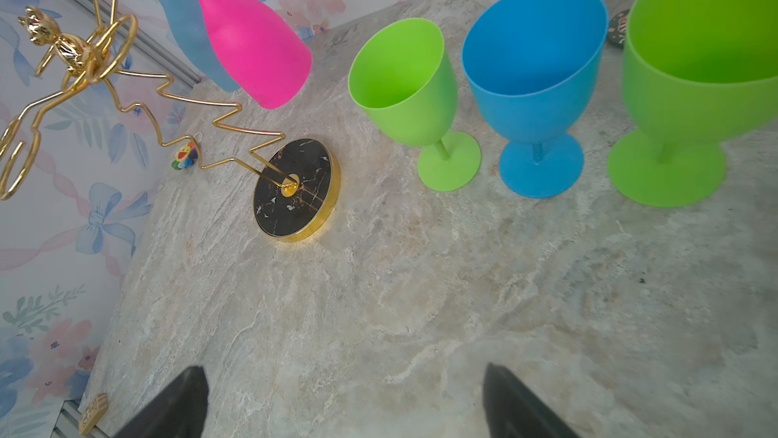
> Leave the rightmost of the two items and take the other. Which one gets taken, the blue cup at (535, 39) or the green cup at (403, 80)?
the green cup
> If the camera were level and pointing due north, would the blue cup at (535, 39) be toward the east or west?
east
